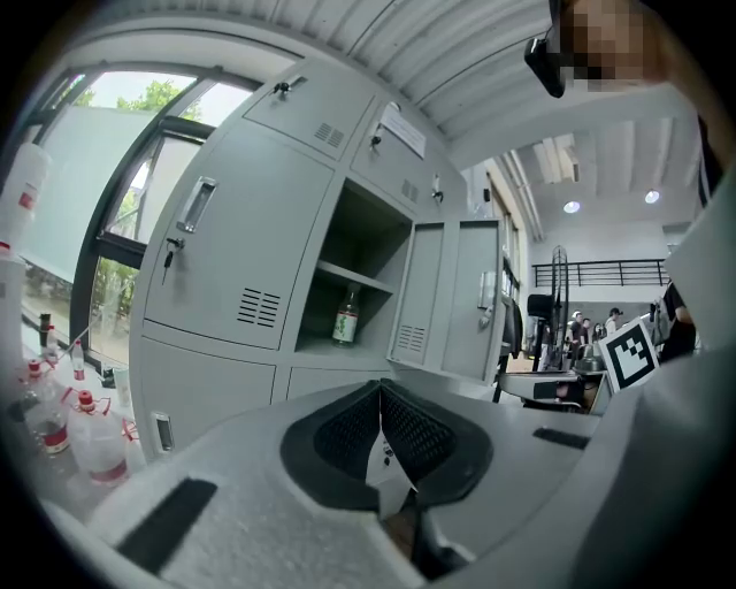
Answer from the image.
Which is at a greater distance from the camera, point [336, 162] or point [363, 425]?
=> Point [336, 162]
how much deeper in the frame is point [496, 171] than point [236, 232]
Answer in cm.
=> 276.1 cm
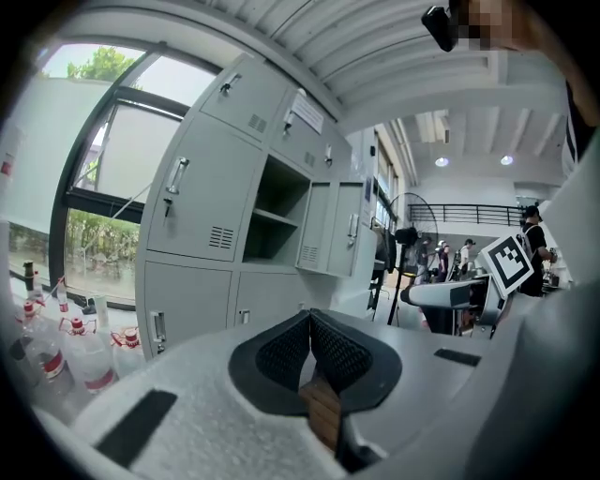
Which is at a greater distance from the camera, point [217, 300] or point [326, 130]?
=> Point [326, 130]
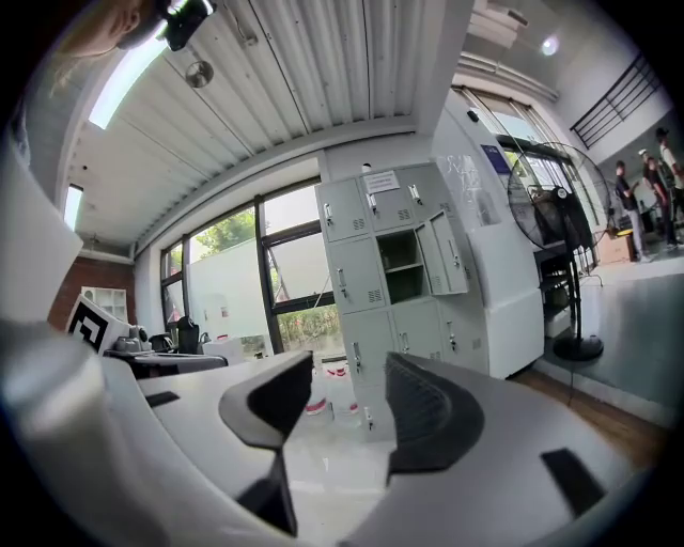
Which is at a greater distance from the camera, point [304, 221] or point [327, 258]?
=> Point [304, 221]
